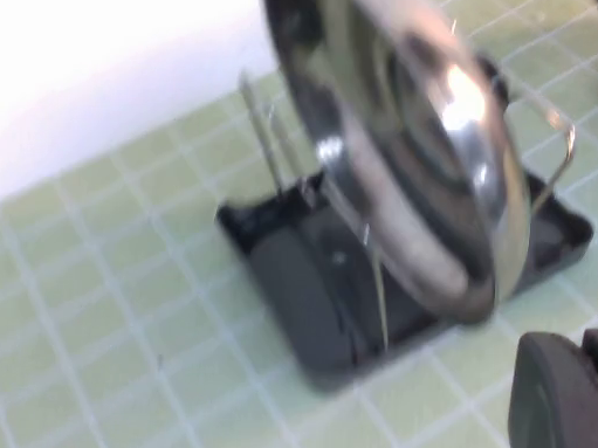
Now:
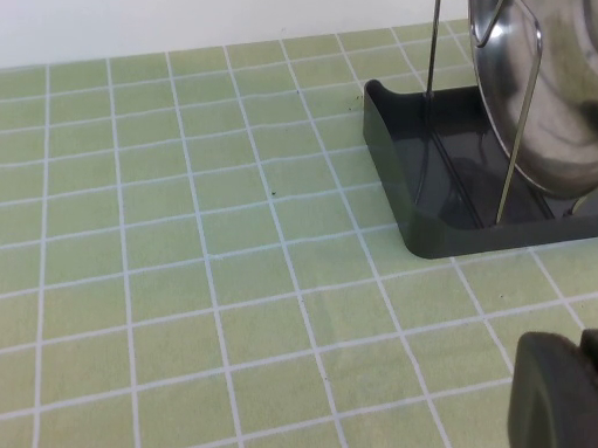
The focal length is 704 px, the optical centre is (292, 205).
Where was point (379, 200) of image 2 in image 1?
[268, 334]
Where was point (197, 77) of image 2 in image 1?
[39, 229]
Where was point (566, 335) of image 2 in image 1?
[480, 444]
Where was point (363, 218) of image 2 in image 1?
[257, 363]
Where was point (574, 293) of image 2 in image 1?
[476, 390]
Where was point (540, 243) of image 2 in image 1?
[432, 339]
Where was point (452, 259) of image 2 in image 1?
[354, 385]
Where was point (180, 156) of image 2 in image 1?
[50, 344]
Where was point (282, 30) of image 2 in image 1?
[112, 140]
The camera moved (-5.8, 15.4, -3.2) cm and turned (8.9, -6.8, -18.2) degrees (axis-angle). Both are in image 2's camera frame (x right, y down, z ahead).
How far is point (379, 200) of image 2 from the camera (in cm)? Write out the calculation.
Match in image 1: (268, 334)
Lens distortion: small
With the camera's turn undone = (268, 334) rotated by (-8.9, 6.8, 18.2) degrees = (293, 448)
Parallax in y = 448 - 200 = 248 px
Pixels from centre = 448 - 205 = 243 px
Depth = (focal length * move down - pixels from centre * move ahead) / parallax = (704 * 15.4 - 243 * (-3.2)) / 248 = (10841.6 - (-777.6)) / 248 = 11619.2 / 248 = 46.9 cm
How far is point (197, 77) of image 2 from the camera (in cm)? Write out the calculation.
Match in image 1: (39, 229)
Lens distortion: small
With the camera's turn undone = (39, 229) rotated by (-8.9, 6.8, 18.2) degrees = (115, 270)
Parallax in y = 270 - 77 = 193 px
Pixels from centre = 270 - 205 = 65 px
Depth = (focal length * move down - pixels from centre * move ahead) / parallax = (704 * 15.4 - 65 * (-3.2)) / 193 = (10841.6 - (-208)) / 193 = 11049.6 / 193 = 57.3 cm
